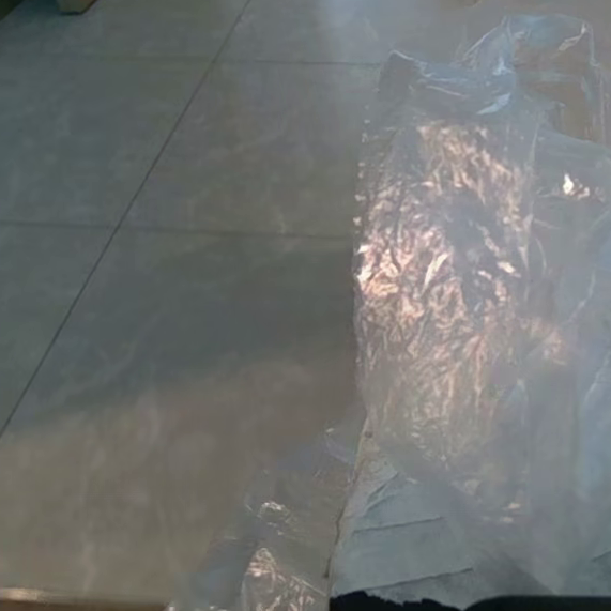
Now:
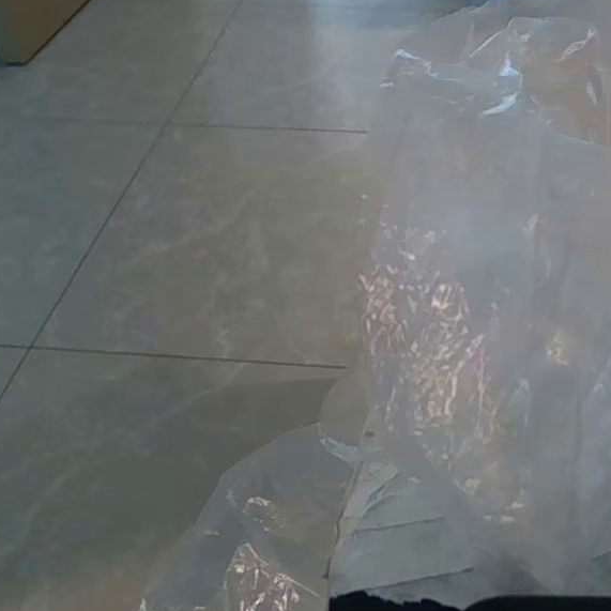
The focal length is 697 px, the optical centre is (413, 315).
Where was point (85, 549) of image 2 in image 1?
[182, 366]
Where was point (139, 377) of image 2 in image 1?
[212, 248]
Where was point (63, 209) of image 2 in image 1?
[131, 125]
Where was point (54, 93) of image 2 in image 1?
[110, 36]
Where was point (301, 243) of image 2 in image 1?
[341, 149]
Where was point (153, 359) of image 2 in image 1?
[223, 234]
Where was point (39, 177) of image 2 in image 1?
[106, 101]
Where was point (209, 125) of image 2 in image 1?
[252, 60]
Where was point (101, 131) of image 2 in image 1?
[156, 65]
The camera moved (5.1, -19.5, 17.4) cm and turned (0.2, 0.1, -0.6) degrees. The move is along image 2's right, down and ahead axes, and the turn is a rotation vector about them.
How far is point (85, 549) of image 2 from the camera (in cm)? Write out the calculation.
Same point in image 1: (182, 366)
Lens distortion: small
Corrected for the turn = (182, 366) rotated by (-0.2, -0.1, 0.6) degrees = (180, 366)
Disparity in y = 366 - 549 = -183 px
Pixels from centre = 366 - 315 = 51 px
Depth = (focal length * move down - pixels from centre * move ahead) / disparity = (697 * (-19.5) - 51 * 17.4) / (-183) = (-13591.5 - 887.4) / (-183) = -14478.9 / (-183) = 79.1 cm
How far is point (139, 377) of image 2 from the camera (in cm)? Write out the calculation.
Same point in image 1: (212, 248)
Lens distortion: small
Corrected for the turn = (212, 248) rotated by (-0.2, -0.1, 0.6) degrees = (211, 248)
Disparity in y = 248 - 377 = -129 px
Pixels from centre = 248 - 315 = -67 px
Depth = (focal length * move down - pixels from centre * move ahead) / disparity = (697 * (-19.5) - (-67) * 17.4) / (-129) = (-13591.5 - (-1165.8)) / (-129) = -12425.7 / (-129) = 96.3 cm
